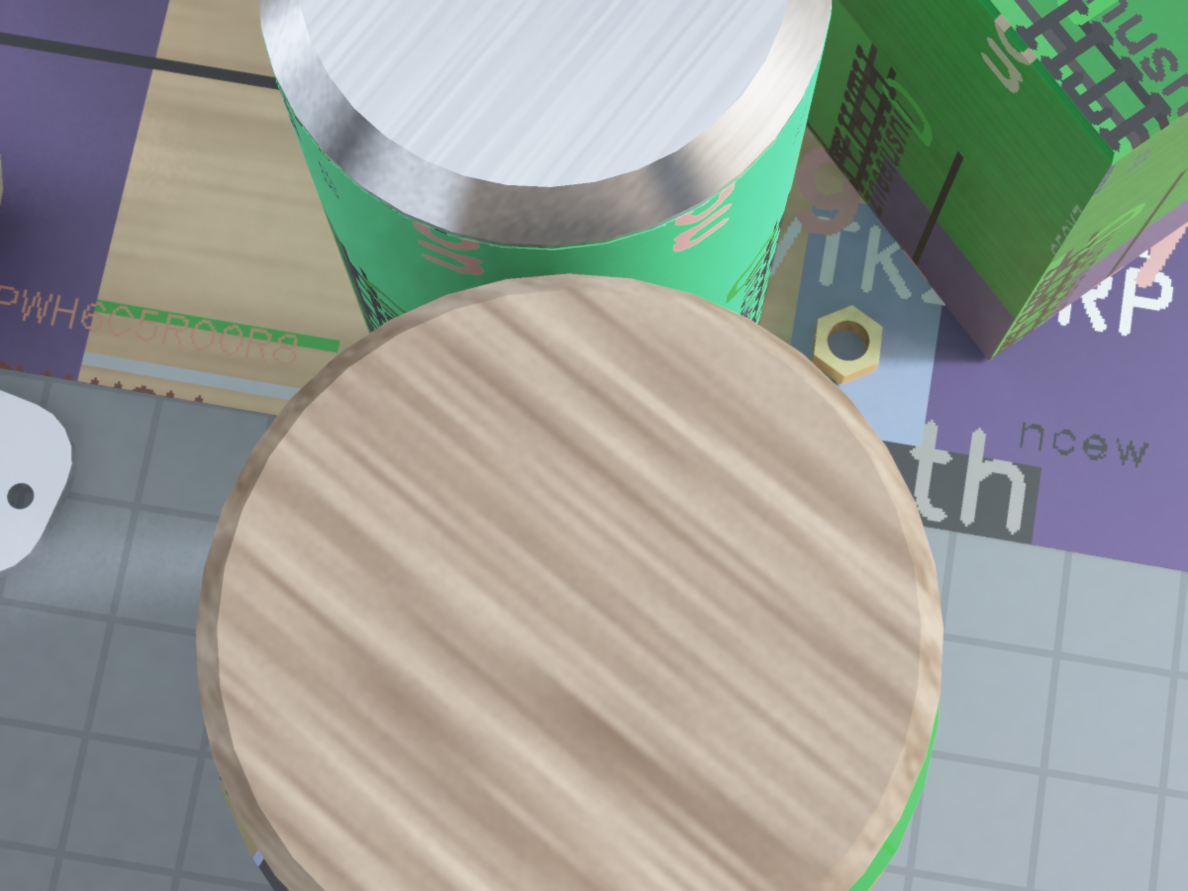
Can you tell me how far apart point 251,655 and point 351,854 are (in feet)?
0.056

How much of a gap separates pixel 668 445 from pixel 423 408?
1.9cm

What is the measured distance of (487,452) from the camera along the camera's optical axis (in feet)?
0.555

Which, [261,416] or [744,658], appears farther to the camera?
[261,416]

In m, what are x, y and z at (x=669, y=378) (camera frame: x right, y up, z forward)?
(0.006, 0.005, 0.171)

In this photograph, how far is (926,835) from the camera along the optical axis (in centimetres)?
30.9

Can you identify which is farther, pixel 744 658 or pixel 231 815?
pixel 231 815

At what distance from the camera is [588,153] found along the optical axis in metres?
0.191

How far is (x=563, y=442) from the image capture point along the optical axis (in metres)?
0.169

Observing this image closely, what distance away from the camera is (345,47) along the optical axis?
0.193m

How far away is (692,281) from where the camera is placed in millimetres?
216

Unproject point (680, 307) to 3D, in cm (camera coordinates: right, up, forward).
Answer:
(0.7, 1.1, 17.2)

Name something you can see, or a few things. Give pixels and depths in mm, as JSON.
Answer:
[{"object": "can", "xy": [549, 139], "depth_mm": 191}, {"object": "nut", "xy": [855, 326], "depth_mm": 323}]

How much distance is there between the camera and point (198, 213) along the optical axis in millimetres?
332

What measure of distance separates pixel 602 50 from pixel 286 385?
0.467 feet

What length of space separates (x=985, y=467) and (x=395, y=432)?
16.9cm

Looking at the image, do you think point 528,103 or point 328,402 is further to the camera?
point 528,103

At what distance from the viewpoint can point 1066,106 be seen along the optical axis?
24.7 cm
